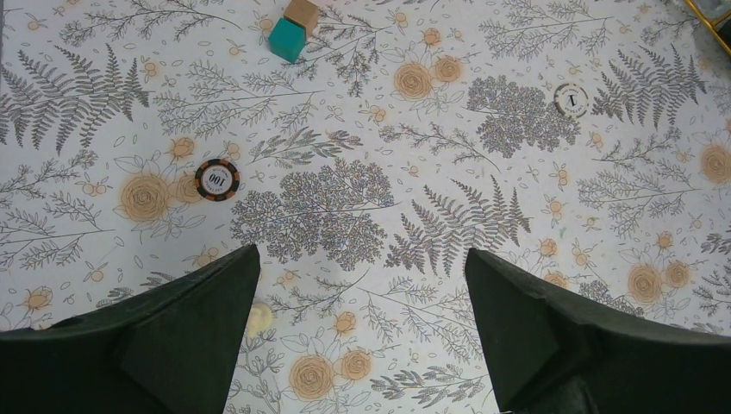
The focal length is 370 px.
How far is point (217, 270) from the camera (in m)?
0.112
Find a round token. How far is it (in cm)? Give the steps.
Position in the image: (216, 174)
Edge pixels: (195, 180), (239, 180)
Size in pixels = 239 − 195 = 44 px
Actual size ≈ 3.9 cm
Distance = focal length × actual size / size in pixels = 370 × 3.9 / 44 = 32.8 cm
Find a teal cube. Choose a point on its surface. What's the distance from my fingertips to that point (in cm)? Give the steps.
Where the fingertips would meet: at (361, 257), depth ≈ 14.9 cm
Teal cube: at (288, 34), depth ≈ 34.1 cm
Forward = object depth − fingertip depth = 34.1 − 14.9 = 19.2 cm
Right of the fingertips ≈ -7.1 cm
Down from the fingertips ≈ -18.2 cm
Distance = √(forward² + right² + down²) = √(19.2² + (-7.1)² + (-18.2)²) = 27.4 cm
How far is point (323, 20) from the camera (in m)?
0.374
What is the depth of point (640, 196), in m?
0.402
